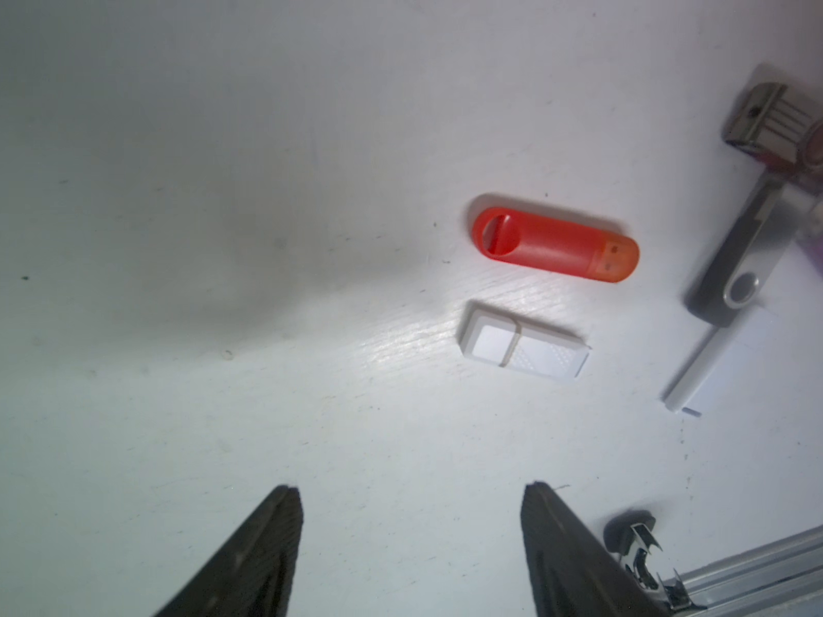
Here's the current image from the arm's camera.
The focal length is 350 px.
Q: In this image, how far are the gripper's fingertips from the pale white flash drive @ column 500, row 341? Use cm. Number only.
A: 6.2
